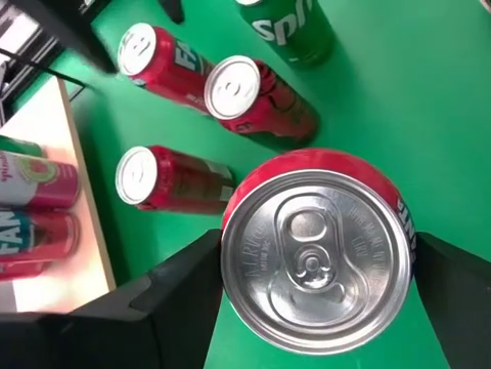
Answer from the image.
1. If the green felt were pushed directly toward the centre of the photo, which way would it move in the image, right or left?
Left
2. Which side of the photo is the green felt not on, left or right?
Left
